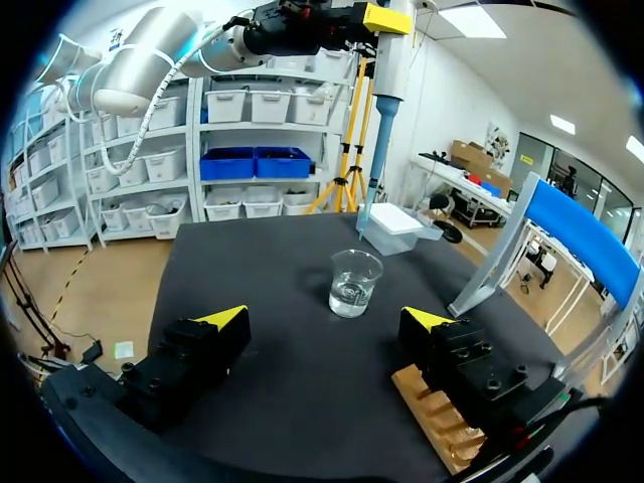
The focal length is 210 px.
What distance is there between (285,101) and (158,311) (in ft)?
4.706

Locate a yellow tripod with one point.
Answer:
(346, 163)

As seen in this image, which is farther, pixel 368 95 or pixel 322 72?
pixel 368 95

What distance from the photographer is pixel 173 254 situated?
34.2 cm

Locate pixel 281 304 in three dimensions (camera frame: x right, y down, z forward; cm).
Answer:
(-6.7, 10.2, 29.8)

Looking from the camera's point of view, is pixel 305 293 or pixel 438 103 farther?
pixel 438 103

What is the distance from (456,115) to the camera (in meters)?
2.441

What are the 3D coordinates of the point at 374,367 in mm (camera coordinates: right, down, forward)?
(61, 166, 224)

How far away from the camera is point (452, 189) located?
2899 millimetres

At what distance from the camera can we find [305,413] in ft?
0.543

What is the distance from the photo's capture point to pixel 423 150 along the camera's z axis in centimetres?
257.3

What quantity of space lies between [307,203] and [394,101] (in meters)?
1.890

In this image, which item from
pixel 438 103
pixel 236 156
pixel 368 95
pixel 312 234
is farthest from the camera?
pixel 438 103

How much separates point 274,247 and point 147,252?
168.3 cm

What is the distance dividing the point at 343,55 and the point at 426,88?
157.6 centimetres

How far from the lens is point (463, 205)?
2750mm

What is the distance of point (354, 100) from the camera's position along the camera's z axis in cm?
134.5

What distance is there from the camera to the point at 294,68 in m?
1.193
